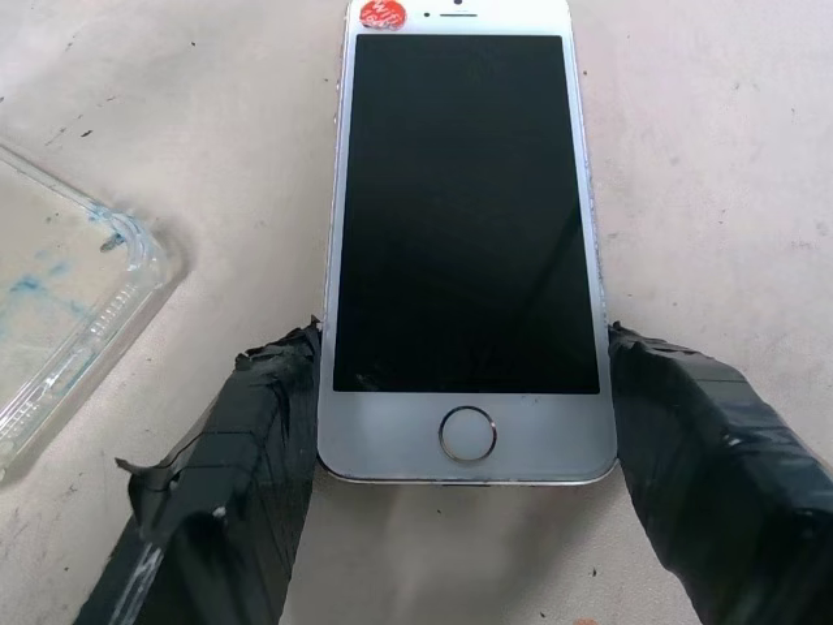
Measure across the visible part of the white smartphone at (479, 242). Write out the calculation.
True size ≈ 5.4 cm
Endpoints: (329, 242), (595, 242)
Size in the image = 595 − 329 = 266 px
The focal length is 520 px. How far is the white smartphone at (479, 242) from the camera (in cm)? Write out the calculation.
Distance from the camera = focal length × true size ÷ size in the image = 520 × 5.4 ÷ 266 = 10.6 cm
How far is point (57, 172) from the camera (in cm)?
11.4
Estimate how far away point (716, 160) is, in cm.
11.4
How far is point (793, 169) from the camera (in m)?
0.113
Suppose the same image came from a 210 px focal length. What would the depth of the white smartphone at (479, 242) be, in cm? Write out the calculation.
Distance from the camera = focal length × true size ÷ size in the image = 210 × 5.4 ÷ 266 = 4.3 cm
